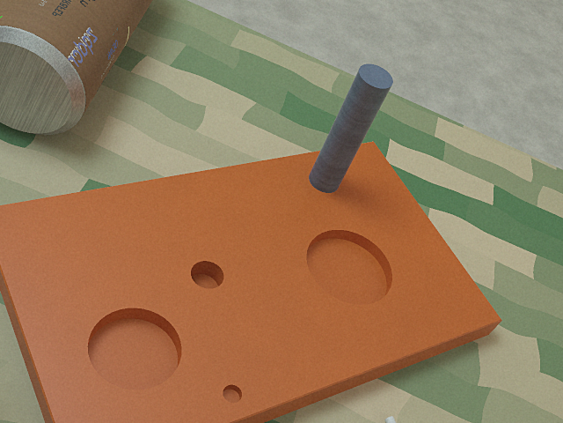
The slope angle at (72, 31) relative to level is 30 degrees.
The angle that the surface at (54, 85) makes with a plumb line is 0 degrees.
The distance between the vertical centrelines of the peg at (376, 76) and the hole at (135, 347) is 4.9 inches.
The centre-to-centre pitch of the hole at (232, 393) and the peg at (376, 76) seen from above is 4.7 inches.
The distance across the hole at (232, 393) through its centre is 0.3 inches.
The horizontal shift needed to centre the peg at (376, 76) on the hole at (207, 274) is 3.2 inches.
